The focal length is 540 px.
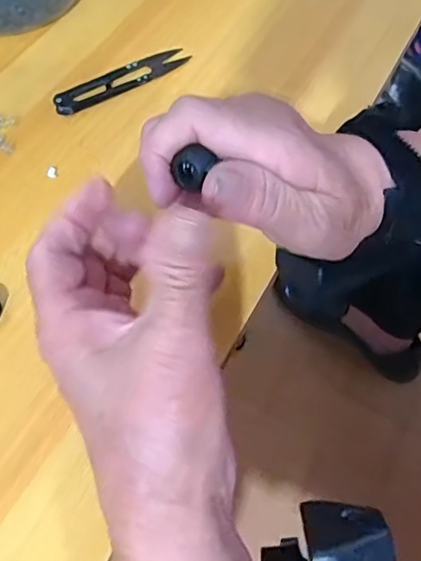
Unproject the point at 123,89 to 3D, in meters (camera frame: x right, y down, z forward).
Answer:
(-0.060, -0.132, 0.353)

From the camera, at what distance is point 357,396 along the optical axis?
29.58 inches

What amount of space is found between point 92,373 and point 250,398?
592mm

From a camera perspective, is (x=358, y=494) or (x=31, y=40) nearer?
(x=31, y=40)

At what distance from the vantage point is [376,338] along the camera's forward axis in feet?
2.319

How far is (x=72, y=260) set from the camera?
21.2 centimetres

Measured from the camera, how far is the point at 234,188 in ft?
0.585

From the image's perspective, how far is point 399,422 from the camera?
0.737 metres

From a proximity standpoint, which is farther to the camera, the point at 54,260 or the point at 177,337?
the point at 54,260

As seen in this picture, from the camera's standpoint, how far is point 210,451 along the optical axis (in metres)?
0.176

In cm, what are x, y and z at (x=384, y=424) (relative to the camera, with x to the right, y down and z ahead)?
(22.5, 18.3, 73.9)

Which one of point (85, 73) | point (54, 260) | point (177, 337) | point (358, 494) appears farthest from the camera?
point (358, 494)

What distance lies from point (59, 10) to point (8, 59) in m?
0.055

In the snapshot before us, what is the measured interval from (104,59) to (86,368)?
10.47 inches

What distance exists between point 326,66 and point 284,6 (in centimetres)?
6.9

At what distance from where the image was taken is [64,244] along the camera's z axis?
0.211m

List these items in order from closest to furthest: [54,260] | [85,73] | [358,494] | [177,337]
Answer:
[177,337], [54,260], [85,73], [358,494]

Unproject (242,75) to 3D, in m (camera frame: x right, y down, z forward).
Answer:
(0.023, -0.146, 0.367)

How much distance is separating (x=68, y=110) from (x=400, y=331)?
497 mm

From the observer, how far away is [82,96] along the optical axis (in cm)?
35.0

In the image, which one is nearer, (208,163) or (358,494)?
(208,163)

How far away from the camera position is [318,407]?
2.460ft

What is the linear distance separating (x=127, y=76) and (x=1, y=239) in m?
0.144
